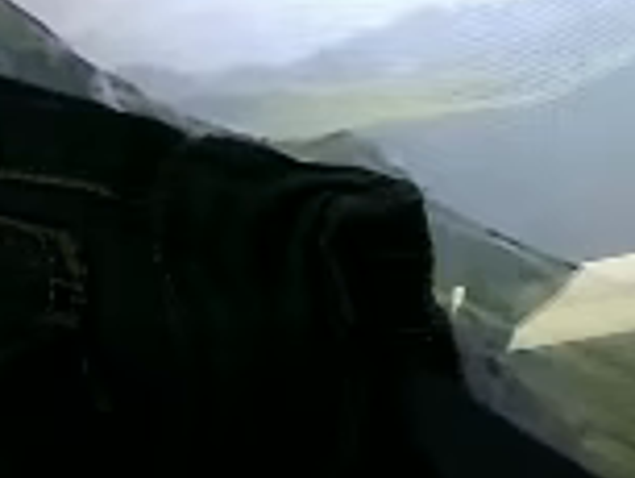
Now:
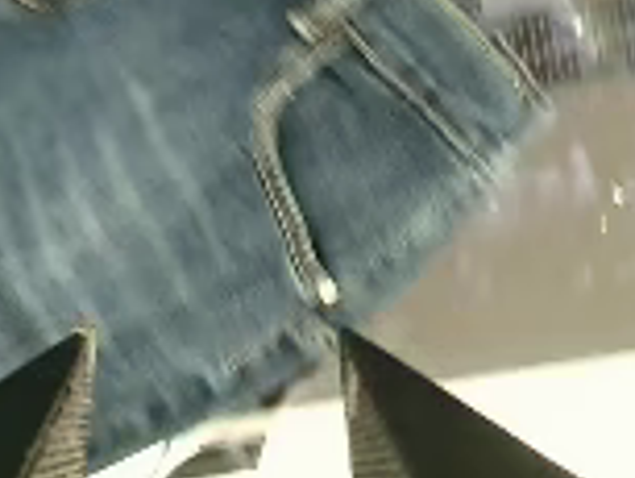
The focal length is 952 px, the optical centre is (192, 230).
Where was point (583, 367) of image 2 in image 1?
out of view
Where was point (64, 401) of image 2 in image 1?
on the gripper
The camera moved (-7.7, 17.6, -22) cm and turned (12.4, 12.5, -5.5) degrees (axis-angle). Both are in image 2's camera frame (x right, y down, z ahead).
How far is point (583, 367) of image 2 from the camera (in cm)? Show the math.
Same point in image 1: out of view, so can't triangulate
Depth by eye ≈ 42.0 cm
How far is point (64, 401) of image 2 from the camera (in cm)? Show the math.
Same point in image 1: it moves with the camera, so can't triangulate
Depth by eye ≈ 14.0 cm
